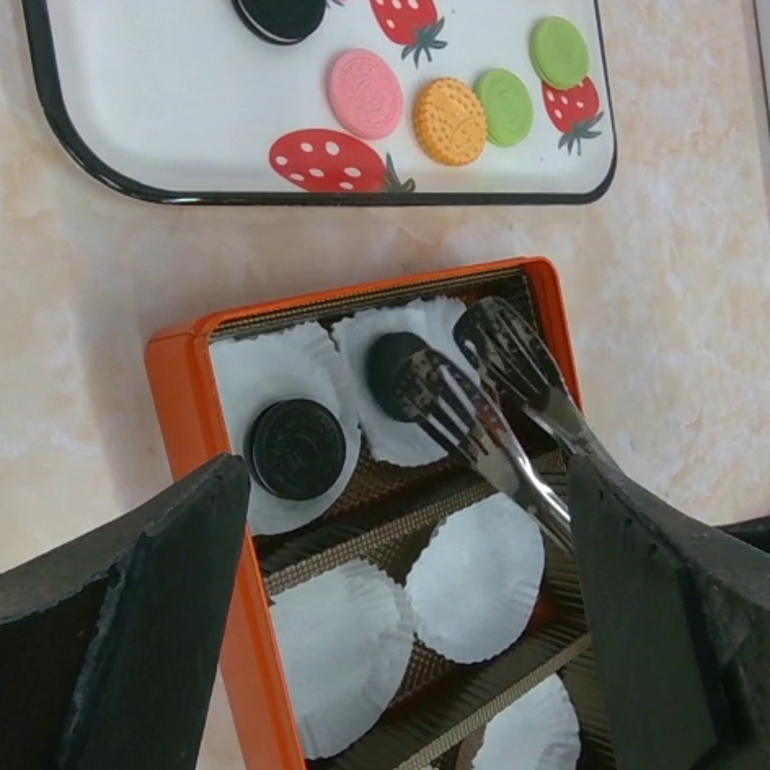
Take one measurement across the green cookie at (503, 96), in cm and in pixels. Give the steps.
Real span: about 4.6 cm
Opposite edges: (494, 68), (518, 143)
Span in pixels = sqrt((518 - 494)^2 + (143 - 68)^2) = 79 px
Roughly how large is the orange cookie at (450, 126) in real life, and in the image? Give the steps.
Real span: about 4.9 cm
Opposite edges: (450, 79), (450, 165)
Span in pixels = 165 - 79 = 86 px
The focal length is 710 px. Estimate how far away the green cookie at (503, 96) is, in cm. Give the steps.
Depth = focal length * real span / span in pixels = 710 * 4.6 / 79 = 41.3 cm
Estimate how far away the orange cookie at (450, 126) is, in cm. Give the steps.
Depth = focal length * real span / span in pixels = 710 * 4.9 / 86 = 40.5 cm
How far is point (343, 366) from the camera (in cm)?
33.8
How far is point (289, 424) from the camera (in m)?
0.316
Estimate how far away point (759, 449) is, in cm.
60.8
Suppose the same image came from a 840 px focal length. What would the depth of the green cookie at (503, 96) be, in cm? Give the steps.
Depth = focal length * real span / span in pixels = 840 * 4.6 / 79 = 48.9 cm
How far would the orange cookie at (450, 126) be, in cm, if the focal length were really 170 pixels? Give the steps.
Depth = focal length * real span / span in pixels = 170 * 4.9 / 86 = 9.7 cm
